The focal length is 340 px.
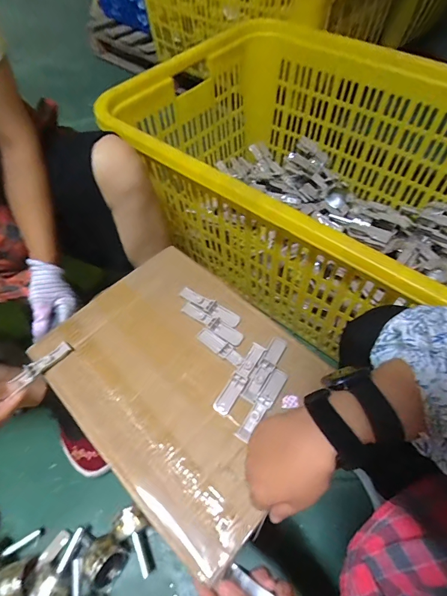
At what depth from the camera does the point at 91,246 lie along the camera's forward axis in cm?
67.2

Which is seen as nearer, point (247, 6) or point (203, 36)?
point (247, 6)

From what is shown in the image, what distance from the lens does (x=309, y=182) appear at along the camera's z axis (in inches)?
39.59

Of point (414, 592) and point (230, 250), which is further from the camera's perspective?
point (230, 250)

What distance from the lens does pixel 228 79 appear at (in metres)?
0.940

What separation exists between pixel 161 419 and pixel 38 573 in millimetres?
387

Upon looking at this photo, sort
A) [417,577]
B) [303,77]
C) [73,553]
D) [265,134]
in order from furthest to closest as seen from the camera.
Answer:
1. [265,134]
2. [303,77]
3. [73,553]
4. [417,577]

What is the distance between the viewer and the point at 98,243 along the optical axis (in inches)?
26.39

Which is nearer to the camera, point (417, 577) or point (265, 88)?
point (417, 577)

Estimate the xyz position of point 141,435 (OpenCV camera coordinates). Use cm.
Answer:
(-10.0, 16.8, 41.2)

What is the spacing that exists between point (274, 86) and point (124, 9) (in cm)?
113.7

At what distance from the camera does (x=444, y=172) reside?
0.828 metres

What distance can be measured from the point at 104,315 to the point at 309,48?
2.880ft

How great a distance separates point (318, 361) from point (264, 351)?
0.077 meters

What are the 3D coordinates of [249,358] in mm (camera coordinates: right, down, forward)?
(34, 81, 451)

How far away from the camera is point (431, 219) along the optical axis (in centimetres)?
84.6

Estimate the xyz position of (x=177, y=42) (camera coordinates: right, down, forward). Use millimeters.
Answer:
(-171, -947, 1256)

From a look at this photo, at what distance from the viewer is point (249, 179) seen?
3.415 feet

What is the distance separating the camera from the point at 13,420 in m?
0.710

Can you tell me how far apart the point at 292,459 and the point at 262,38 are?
1031 millimetres

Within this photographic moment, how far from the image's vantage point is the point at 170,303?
50.7 cm

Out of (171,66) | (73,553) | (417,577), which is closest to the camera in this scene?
(417,577)

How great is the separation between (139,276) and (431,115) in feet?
2.583
